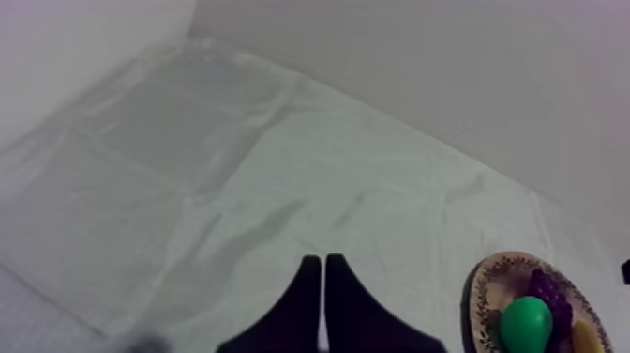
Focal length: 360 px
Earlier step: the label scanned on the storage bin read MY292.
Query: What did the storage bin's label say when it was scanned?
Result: It read MY292.
Query: Can you see whether the point located at column 487, row 290 or the spot at column 241, row 80 is farther from the camera?
Result: The spot at column 241, row 80 sits farther back.
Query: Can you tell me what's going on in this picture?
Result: A dark two-fingered gripper is over a pale, creased sheet, with a patterned plate holding a green object, a purple bunch and something yellow at the lower right.
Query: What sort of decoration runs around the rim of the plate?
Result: The rim has a dark, ornate pattern on a tan background.
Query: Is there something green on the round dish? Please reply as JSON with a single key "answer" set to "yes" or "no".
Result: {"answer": "yes"}
